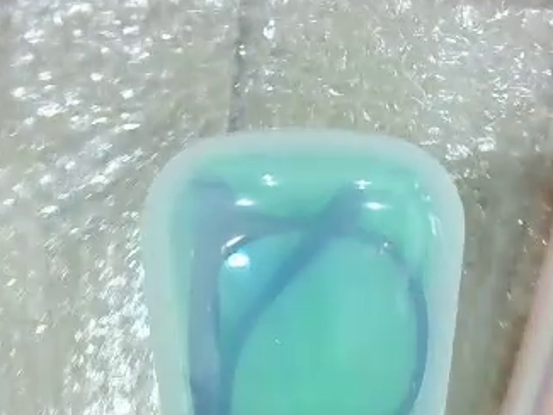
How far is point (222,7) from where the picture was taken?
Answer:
164 mm
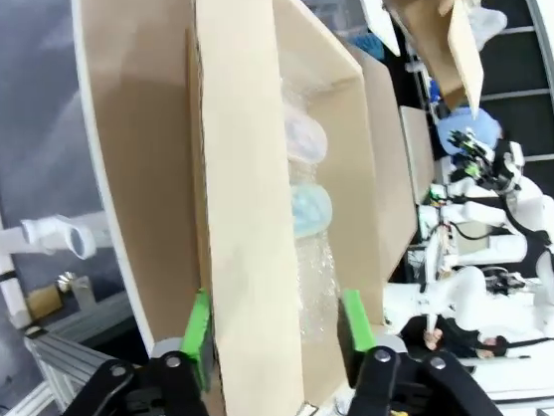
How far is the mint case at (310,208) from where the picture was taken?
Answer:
437 mm
